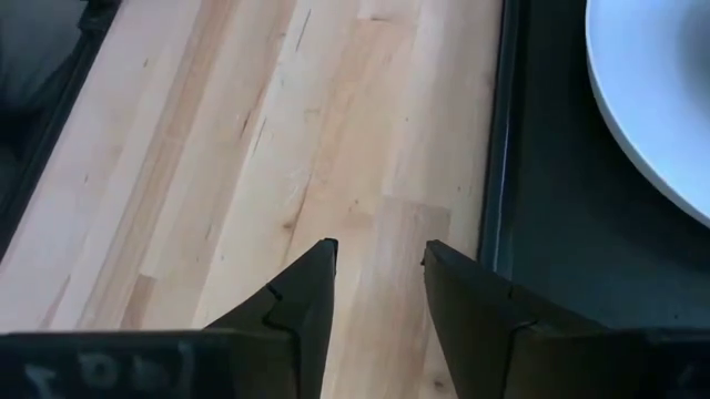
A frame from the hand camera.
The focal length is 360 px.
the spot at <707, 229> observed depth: 19.2 cm
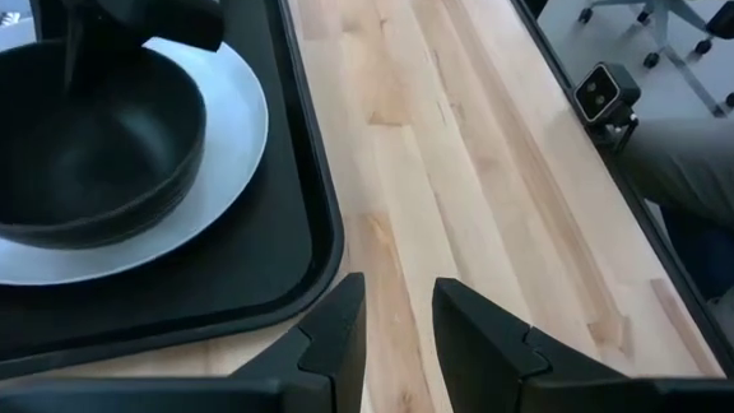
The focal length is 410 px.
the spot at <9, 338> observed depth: 24.1 cm
